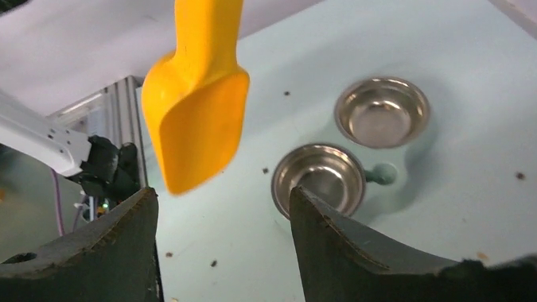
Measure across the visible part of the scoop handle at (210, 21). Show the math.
Physical size ≈ 2.8 cm
Opposite edges: (175, 19), (239, 23)
Apparent size = sqrt((239 - 175)^2 + (23 - 19)^2) = 64 px
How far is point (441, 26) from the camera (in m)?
0.61
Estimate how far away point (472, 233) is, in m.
0.45
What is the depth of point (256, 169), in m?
0.60
